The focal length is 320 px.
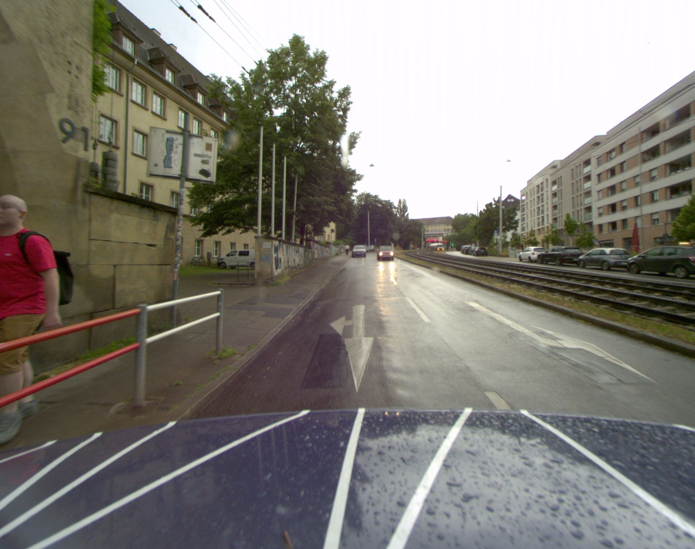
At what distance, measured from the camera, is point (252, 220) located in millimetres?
18950

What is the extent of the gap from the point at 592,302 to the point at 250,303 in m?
9.30

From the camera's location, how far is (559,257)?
24671 millimetres

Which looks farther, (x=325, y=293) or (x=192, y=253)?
(x=192, y=253)

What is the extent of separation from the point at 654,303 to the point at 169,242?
1137cm

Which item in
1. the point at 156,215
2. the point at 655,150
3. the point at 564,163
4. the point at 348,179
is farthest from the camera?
the point at 564,163

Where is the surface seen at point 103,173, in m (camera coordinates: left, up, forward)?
(3.86, 1.61, 5.10)

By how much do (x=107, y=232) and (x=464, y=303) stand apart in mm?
7997

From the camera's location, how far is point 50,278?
8.85 feet

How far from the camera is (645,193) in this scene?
4019 centimetres

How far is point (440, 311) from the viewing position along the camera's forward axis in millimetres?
7823

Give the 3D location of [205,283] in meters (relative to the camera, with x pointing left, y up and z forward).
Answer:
(6.65, -0.39, 15.37)

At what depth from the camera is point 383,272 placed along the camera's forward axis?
18361 millimetres

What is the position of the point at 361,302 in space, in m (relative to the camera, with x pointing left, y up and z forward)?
(-0.44, -0.83, 9.49)

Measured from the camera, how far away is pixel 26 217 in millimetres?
3431

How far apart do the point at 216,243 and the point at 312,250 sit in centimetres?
1638

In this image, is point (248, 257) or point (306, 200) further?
point (248, 257)

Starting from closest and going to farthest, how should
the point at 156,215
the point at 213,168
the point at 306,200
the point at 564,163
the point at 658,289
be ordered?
the point at 156,215 → the point at 213,168 → the point at 658,289 → the point at 306,200 → the point at 564,163

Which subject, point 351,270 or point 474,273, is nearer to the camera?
point 474,273

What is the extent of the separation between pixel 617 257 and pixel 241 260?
29.4 m

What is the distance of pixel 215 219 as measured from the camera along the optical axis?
19.7 metres

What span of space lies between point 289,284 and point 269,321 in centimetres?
605

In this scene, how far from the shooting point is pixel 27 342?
8.27ft
